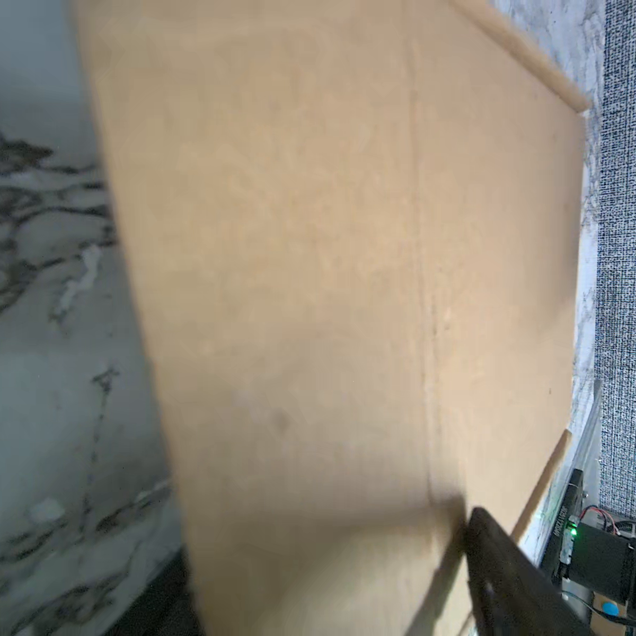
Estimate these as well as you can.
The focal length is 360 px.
**Find the gripper displacement, left-right and up-down in the camera view, that aligns it with the tan corrugated-cardboard paper box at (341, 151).**
left 0.1 centimeters; up 8.5 centimeters

